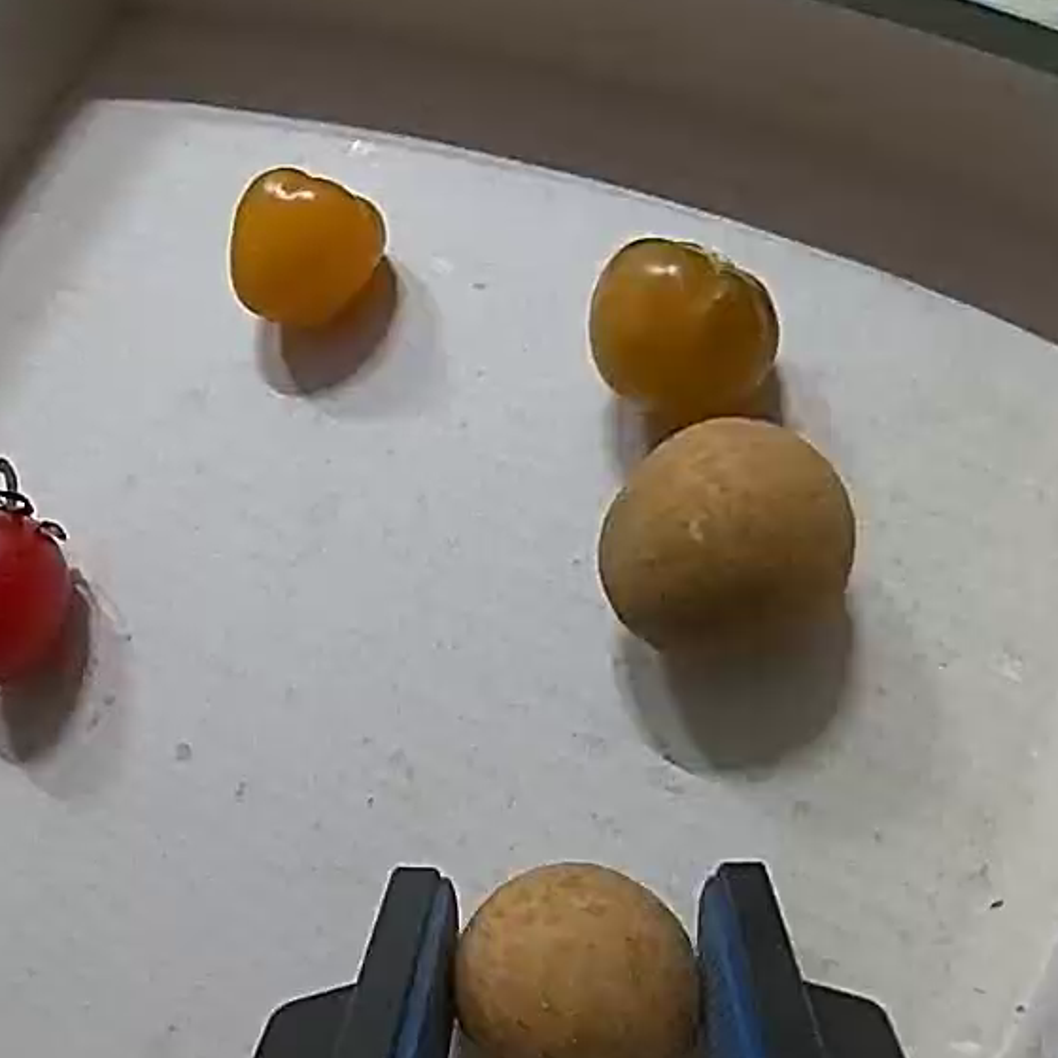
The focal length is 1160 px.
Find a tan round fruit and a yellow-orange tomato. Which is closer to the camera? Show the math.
Tan round fruit: at (573, 973), depth ≈ 10.7 cm
Yellow-orange tomato: at (310, 240), depth ≈ 14.5 cm
Comparison: 10.7 < 14.5
Closer to the camera: tan round fruit
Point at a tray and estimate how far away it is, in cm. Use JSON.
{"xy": [1055, 282], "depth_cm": 13.9}
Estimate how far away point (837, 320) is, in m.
0.145
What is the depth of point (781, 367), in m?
0.144
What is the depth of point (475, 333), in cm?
15.4
